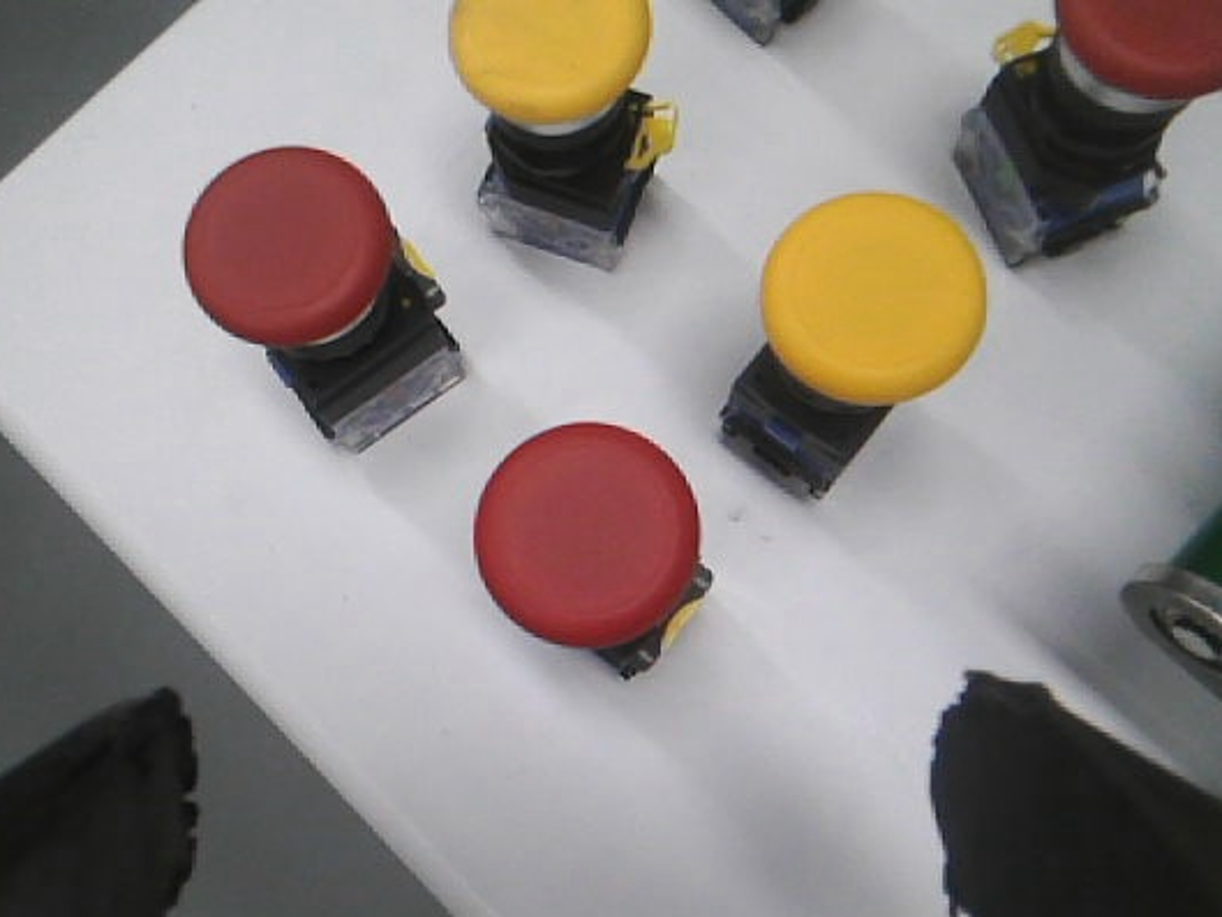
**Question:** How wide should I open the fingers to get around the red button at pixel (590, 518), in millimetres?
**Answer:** 37 mm or so.

